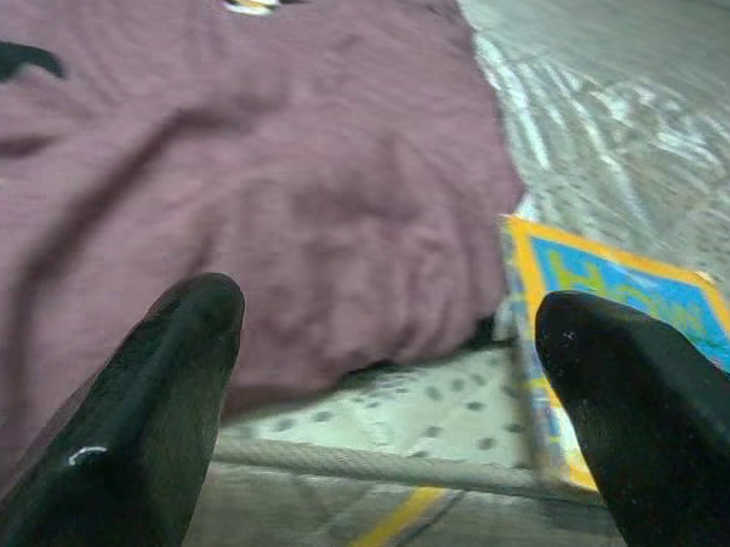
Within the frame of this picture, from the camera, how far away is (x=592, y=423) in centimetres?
8.2

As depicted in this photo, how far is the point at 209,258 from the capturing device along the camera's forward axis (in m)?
0.191

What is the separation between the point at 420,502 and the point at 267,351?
92mm

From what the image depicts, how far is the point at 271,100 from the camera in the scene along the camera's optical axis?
0.864 feet

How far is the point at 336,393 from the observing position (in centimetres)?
22.8

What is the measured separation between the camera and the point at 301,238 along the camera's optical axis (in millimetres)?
217

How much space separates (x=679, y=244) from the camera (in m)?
0.386

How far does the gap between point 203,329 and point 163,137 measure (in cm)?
16.3

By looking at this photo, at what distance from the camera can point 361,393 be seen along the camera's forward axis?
23.1cm

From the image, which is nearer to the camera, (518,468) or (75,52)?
(518,468)

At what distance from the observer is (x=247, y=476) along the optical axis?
0.658 ft

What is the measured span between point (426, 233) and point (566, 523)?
149mm

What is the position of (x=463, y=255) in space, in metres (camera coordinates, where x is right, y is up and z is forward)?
(0.053, 0.010, 0.262)

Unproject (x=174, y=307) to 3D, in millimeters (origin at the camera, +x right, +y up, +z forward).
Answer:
(-31, -6, 80)

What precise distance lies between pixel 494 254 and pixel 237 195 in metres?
0.149

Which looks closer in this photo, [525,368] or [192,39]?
[525,368]

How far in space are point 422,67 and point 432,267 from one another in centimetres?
28.9

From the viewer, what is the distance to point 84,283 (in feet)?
0.543

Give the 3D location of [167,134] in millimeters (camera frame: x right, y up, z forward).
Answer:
(-87, 62, 215)

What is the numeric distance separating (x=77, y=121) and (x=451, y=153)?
0.818 feet

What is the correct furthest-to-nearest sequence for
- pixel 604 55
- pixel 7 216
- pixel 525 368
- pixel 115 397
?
pixel 604 55 → pixel 525 368 → pixel 7 216 → pixel 115 397

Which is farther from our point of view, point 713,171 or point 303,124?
point 713,171

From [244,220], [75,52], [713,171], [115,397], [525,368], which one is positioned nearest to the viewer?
[115,397]
